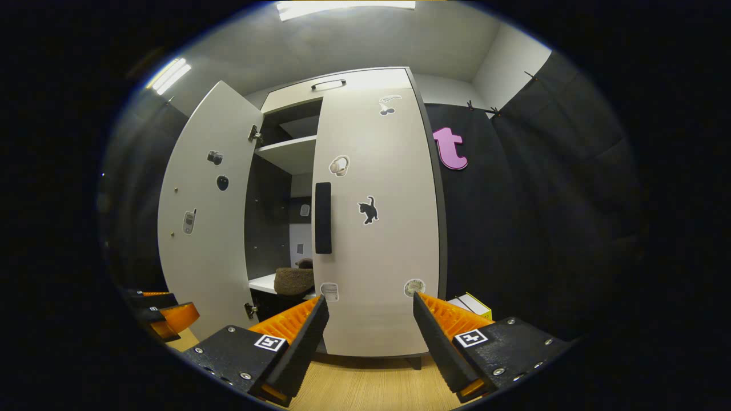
I'm trying to tell which is farther from the camera, the surface at (314,314) or the surface at (265,109).
the surface at (265,109)
Could you figure out which of the surface at (312,280) and the surface at (434,236) is farther away?
the surface at (312,280)
Tell me the distance from the camera to the surface at (350,341).
around 32.1 cm
Along the viewing direction, how far away is the surface at (384,331)?
around 31.5 cm
